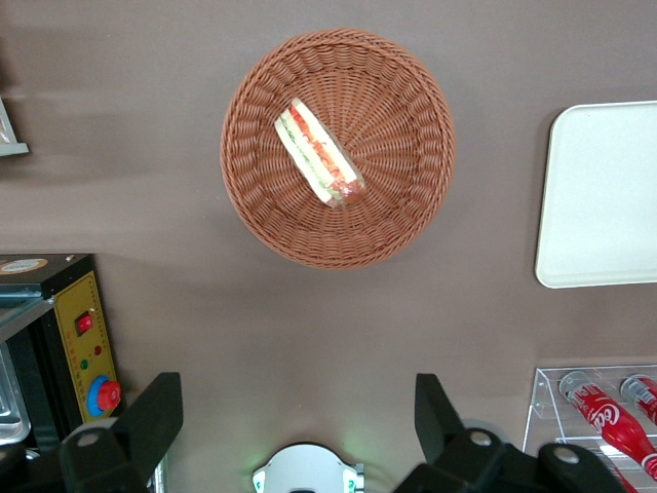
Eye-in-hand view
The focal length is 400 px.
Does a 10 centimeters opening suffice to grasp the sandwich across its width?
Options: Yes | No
Yes

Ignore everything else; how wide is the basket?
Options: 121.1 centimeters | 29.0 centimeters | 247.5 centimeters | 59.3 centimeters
29.0 centimeters

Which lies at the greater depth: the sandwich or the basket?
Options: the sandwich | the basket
the basket

